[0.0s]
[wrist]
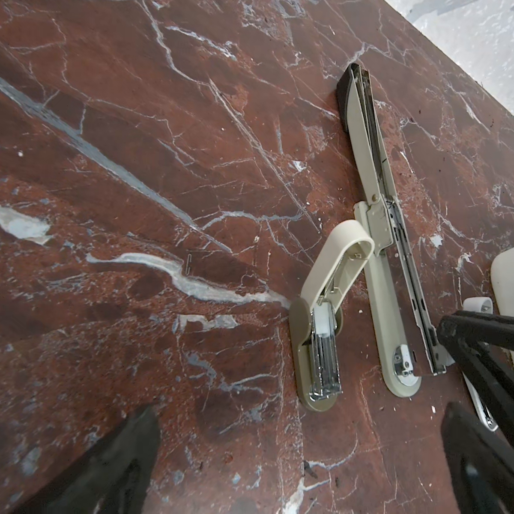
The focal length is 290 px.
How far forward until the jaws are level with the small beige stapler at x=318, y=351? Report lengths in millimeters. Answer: About 72 mm, forward only.
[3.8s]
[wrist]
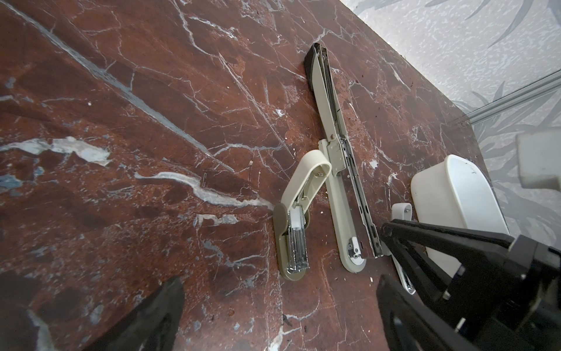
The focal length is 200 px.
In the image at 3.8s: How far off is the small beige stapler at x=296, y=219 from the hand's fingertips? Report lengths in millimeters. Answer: Approximately 93 mm.
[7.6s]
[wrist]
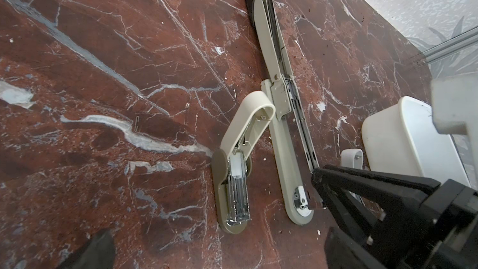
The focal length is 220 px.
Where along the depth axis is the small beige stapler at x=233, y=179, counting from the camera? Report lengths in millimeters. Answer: The small beige stapler at x=233, y=179 sits about 179 mm away.
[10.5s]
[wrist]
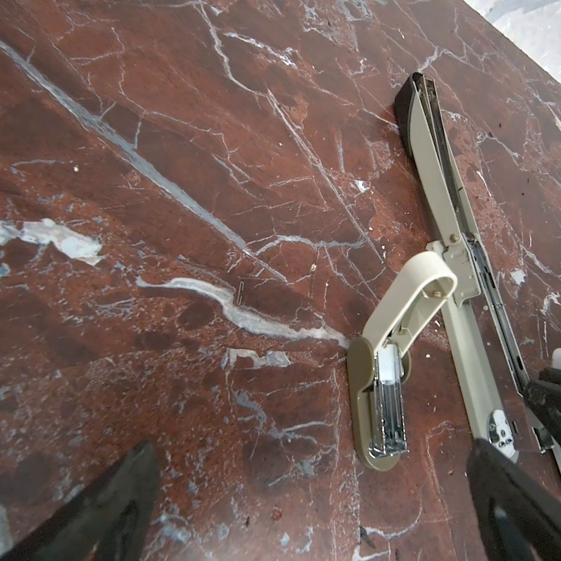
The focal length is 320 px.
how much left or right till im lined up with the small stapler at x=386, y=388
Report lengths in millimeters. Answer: 42 mm to the right, approximately.
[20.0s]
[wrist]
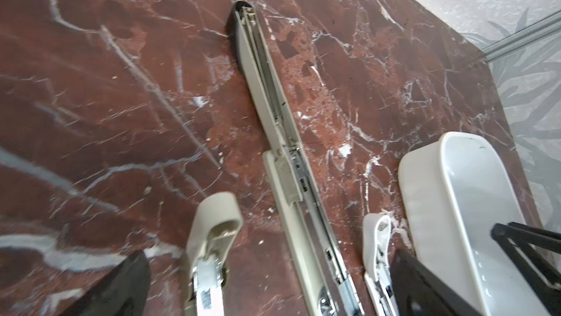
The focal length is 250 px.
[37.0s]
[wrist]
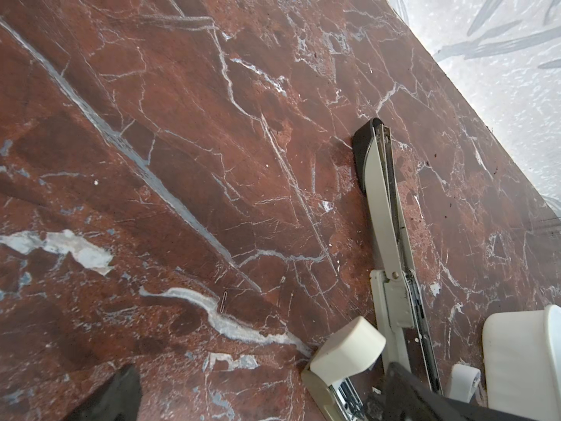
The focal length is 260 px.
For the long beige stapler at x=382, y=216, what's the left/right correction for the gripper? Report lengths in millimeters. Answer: From here, 115 mm to the right.
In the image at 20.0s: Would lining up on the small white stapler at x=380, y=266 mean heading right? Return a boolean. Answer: true
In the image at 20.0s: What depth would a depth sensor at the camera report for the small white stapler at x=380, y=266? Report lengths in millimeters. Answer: Close to 242 mm.
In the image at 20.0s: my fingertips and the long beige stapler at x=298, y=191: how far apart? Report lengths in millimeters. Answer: Close to 115 mm.
